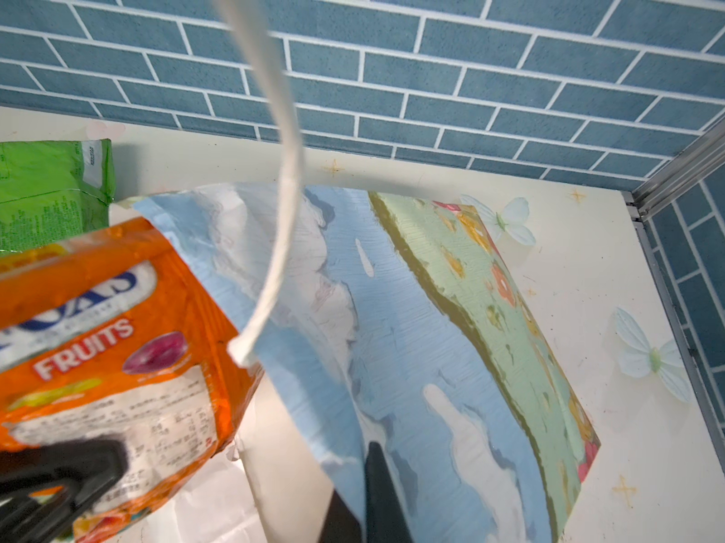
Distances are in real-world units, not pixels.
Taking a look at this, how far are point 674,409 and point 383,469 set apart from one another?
0.467 m

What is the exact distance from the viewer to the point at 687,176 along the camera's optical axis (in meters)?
0.472

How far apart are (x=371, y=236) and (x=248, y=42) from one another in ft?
1.116

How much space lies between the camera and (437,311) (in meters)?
0.174

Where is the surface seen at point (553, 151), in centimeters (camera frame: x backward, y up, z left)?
(-47.6, 17.1, -29.0)

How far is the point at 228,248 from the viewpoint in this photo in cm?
10.6

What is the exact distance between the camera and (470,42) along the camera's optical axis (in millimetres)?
363

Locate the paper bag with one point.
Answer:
(388,306)

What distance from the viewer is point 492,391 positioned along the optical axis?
15.8 cm

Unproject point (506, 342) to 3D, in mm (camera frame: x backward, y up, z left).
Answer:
(-195, -43, -92)

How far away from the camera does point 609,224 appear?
46.9 centimetres

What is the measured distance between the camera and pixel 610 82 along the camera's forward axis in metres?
0.391

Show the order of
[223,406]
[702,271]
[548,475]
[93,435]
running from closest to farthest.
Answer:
[93,435] < [223,406] < [548,475] < [702,271]

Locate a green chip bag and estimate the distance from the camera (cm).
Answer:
(2, 197), 29.8 cm

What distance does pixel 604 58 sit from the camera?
37.0 centimetres

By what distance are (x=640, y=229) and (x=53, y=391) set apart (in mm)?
665

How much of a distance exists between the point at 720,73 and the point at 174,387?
619 millimetres

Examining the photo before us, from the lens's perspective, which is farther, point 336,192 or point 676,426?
point 676,426
